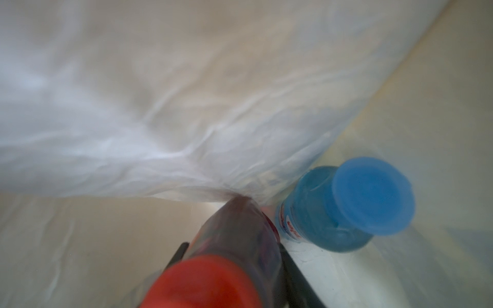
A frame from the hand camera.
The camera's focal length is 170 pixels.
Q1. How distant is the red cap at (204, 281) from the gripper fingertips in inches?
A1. 1.9 in

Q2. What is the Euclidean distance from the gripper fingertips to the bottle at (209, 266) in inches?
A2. 1.9 in

